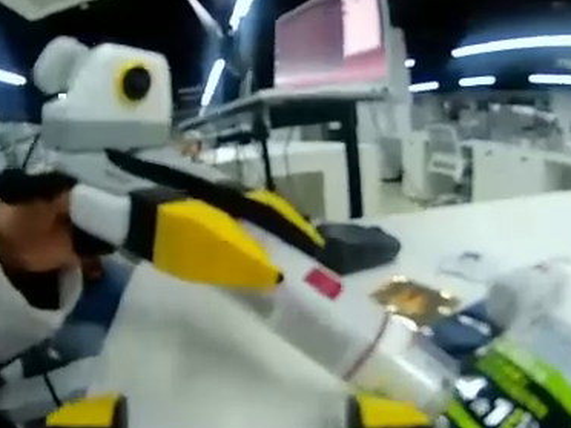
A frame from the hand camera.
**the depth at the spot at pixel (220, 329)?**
202 mm

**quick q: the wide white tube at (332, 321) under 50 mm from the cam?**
no

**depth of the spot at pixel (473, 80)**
4049 mm

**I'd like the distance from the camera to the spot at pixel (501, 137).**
3857 mm

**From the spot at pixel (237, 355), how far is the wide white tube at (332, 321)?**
85 mm

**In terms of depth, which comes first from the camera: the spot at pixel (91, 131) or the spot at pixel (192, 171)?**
the spot at pixel (91, 131)

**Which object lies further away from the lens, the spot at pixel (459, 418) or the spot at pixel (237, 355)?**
the spot at pixel (237, 355)

